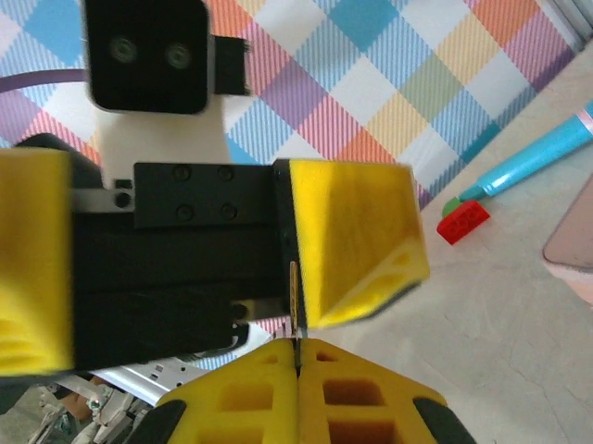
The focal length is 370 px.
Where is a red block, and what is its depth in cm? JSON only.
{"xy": [470, 215], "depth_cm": 48.6}
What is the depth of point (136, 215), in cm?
12.2
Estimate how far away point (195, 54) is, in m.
0.133
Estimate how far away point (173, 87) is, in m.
0.133
